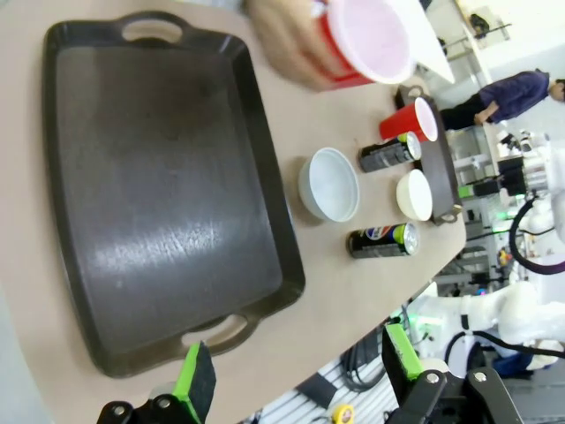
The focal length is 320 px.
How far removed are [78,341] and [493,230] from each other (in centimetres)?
274.7

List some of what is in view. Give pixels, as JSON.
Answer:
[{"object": "tilted red cup", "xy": [366, 36]}]

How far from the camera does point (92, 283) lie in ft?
0.934

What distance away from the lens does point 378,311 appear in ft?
1.901

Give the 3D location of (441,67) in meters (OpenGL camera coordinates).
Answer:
(0.818, 0.745, -1.309)

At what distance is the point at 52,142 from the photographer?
0.266 m

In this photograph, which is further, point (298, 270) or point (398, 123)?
point (398, 123)

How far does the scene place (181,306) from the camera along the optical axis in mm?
349

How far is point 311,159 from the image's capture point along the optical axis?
0.462 meters

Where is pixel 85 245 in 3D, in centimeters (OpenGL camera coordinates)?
(-19.3, -2.7, -28.5)

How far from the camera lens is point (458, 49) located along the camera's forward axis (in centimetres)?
294.4

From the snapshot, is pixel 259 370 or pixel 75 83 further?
pixel 259 370

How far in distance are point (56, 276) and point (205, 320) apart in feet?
0.596

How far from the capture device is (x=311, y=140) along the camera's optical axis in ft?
1.714

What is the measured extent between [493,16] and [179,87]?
4.324m

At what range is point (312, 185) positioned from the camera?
0.503m

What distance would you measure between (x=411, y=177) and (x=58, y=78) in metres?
0.680

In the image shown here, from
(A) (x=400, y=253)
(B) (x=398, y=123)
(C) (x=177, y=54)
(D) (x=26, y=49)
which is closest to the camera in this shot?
(D) (x=26, y=49)
